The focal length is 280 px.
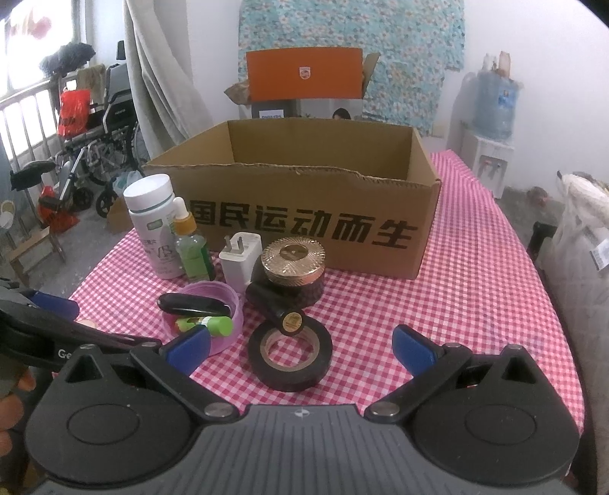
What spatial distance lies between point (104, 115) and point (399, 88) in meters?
1.70

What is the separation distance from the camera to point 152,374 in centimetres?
6.6

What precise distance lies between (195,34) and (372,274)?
1396 millimetres

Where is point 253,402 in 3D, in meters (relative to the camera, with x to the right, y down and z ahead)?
(-0.035, 0.104, 0.188)

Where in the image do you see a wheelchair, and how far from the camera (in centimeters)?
(98, 125), 125.6 centimeters

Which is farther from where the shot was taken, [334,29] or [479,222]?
[334,29]

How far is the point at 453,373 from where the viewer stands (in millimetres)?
68

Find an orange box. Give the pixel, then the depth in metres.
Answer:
(302, 74), 0.887 metres

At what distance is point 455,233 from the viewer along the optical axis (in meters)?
0.34

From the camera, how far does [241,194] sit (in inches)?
10.41

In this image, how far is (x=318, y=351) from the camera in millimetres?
208

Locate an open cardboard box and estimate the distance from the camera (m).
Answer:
[305,213], 0.261 m

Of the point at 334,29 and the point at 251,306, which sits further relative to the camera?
the point at 334,29

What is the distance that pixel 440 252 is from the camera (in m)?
0.31

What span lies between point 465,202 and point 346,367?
347mm

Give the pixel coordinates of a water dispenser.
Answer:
(493, 110)

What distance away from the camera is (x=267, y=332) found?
0.726 ft

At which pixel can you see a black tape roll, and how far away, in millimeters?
[289, 352], 224 millimeters

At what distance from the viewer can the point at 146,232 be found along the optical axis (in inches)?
9.96

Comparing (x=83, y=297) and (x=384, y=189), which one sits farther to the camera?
(x=83, y=297)

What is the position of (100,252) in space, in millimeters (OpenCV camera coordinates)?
(-963, -37, 1114)
